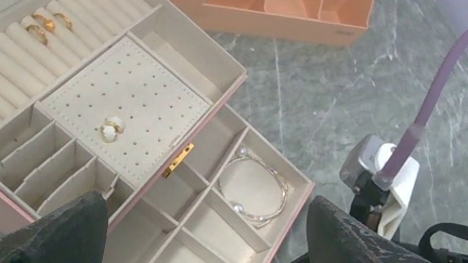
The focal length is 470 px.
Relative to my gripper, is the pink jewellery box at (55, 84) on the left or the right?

left

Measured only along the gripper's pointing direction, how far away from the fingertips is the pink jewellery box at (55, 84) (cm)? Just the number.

17.4

